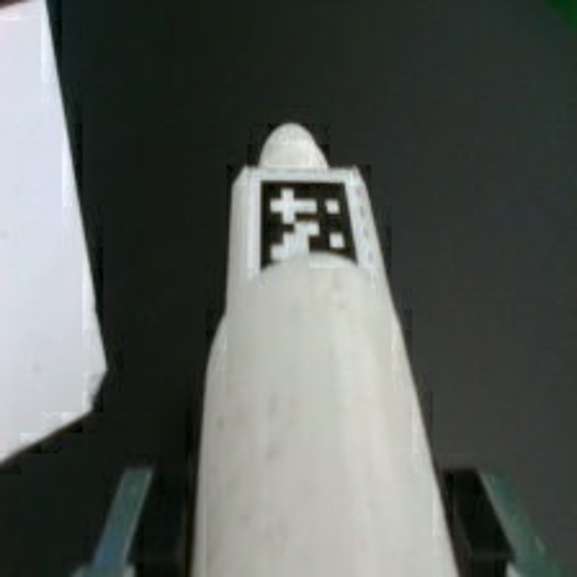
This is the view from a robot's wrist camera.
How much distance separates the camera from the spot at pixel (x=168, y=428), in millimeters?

110 mm.

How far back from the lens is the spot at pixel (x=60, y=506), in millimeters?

100 mm.

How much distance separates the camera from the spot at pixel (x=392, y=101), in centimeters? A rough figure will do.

17 cm.

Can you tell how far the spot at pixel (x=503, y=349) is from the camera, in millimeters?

129 mm.

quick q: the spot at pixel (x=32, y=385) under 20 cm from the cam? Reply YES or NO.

YES.

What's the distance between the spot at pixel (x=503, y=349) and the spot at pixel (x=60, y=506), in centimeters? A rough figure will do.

13 cm.

